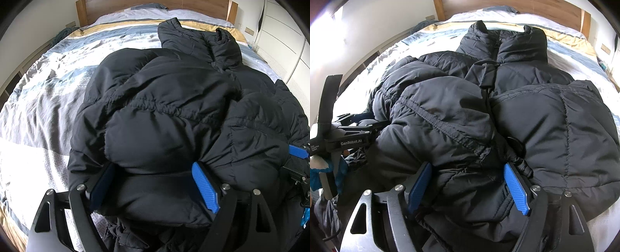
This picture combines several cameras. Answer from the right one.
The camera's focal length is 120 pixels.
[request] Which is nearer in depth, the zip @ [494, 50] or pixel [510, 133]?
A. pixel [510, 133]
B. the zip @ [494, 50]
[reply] A
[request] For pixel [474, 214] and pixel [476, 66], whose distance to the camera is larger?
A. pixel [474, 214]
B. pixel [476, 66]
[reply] B
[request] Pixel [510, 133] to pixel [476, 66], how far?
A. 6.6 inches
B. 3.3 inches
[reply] A
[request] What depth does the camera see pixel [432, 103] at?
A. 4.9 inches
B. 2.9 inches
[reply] A
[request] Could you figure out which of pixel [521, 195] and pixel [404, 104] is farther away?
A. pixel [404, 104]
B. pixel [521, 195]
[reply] A
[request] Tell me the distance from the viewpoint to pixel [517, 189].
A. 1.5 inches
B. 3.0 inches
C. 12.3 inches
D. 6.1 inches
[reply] B
